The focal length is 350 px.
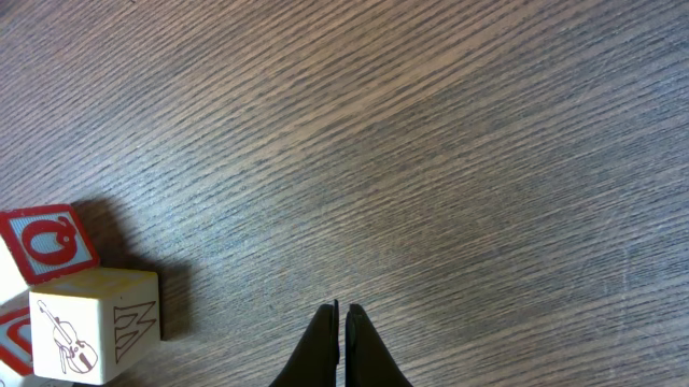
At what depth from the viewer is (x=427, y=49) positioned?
0.116m

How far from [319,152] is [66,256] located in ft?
0.348

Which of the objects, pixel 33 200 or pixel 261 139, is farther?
pixel 33 200

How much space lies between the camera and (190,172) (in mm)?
135

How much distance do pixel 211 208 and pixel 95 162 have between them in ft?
0.180

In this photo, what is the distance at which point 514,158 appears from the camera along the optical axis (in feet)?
0.373

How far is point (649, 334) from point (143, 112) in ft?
0.638

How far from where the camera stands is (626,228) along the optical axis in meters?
0.109

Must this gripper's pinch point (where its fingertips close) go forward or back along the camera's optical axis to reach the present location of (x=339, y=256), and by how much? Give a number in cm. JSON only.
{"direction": "forward", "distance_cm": 3.2}

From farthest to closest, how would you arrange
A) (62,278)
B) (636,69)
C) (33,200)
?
(33,200) → (62,278) → (636,69)

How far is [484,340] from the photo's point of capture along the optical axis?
12.0cm

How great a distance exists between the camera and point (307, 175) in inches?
4.99

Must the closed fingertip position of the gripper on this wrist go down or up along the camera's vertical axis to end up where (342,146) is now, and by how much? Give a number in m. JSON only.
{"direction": "up", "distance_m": 0.051}

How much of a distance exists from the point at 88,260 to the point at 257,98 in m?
0.097

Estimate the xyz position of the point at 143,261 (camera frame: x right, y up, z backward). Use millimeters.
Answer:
(-81, -29, -143)

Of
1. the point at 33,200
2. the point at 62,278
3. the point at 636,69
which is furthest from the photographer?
the point at 33,200

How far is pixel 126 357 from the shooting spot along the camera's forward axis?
0.124 m

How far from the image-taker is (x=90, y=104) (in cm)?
14.1

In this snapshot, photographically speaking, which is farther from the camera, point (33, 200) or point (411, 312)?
point (33, 200)

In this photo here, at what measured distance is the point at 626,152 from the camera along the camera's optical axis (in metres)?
0.108

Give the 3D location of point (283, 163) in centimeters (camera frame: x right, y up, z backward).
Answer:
(-2.1, 1.0, -12.8)

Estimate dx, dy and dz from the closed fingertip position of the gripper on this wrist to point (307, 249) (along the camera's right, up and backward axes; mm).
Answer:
(-12, 14, -34)

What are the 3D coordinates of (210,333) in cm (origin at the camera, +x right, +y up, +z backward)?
(-5.3, -5.7, -14.0)

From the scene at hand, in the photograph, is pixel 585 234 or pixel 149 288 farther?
pixel 149 288

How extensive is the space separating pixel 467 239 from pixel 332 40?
0.083m

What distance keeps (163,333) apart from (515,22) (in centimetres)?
17.5

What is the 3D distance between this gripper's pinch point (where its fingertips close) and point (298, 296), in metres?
0.040
